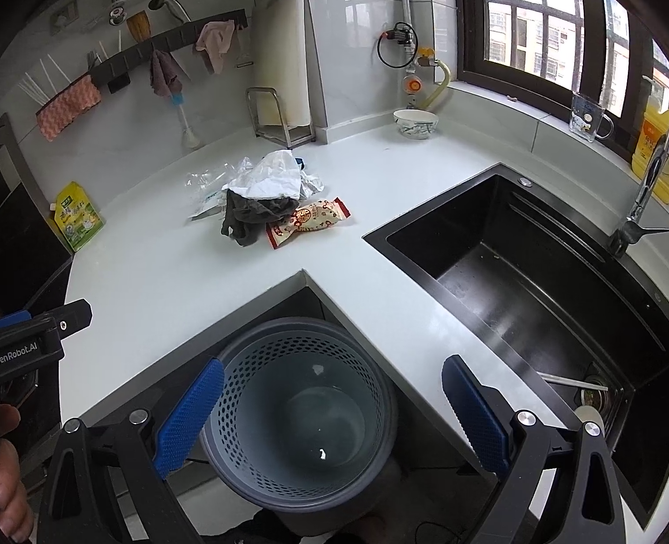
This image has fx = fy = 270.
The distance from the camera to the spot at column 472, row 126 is fifty-eight centimetres.
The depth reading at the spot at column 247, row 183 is forty-four centimetres.
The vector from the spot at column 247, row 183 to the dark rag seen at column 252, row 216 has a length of thirteen centimetres.
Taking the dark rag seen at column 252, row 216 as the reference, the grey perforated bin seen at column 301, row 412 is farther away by fourteen centimetres.
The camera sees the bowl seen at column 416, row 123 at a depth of fifty-six centimetres.
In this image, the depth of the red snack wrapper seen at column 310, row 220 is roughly thirty-eight centimetres.
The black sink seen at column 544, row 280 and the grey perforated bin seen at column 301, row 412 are sixty-two centimetres apart.
